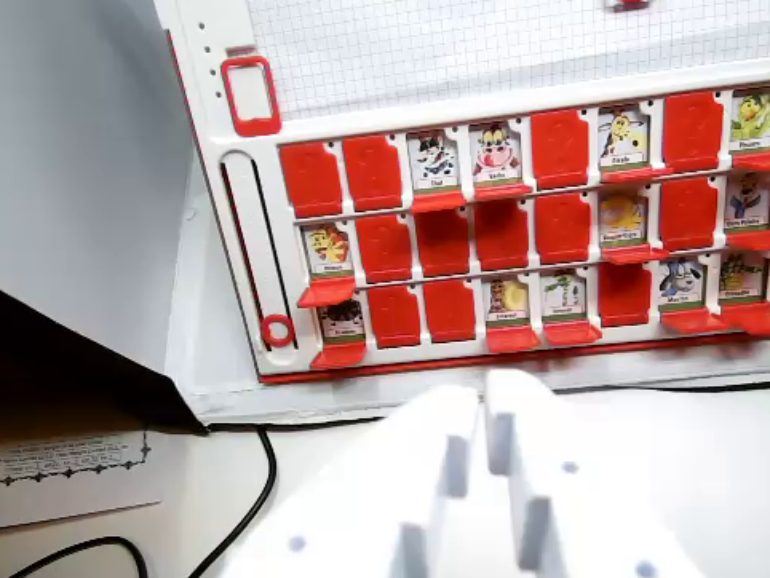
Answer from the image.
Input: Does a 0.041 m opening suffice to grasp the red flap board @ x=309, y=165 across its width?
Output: Yes.
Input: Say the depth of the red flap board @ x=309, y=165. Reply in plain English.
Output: Its depth is about 0.282 m.
